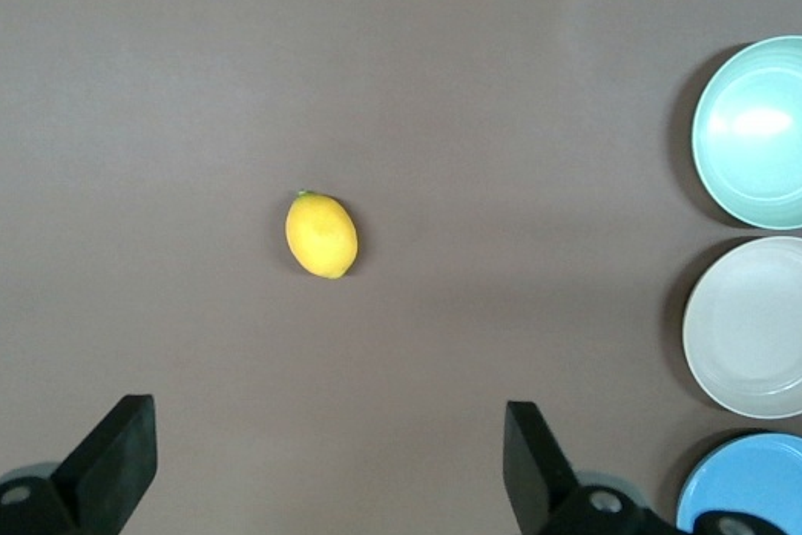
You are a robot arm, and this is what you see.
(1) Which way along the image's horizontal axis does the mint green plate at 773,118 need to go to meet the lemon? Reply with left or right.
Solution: Left
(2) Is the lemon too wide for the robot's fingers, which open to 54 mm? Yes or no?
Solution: Yes
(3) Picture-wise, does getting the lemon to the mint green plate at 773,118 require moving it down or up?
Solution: Up
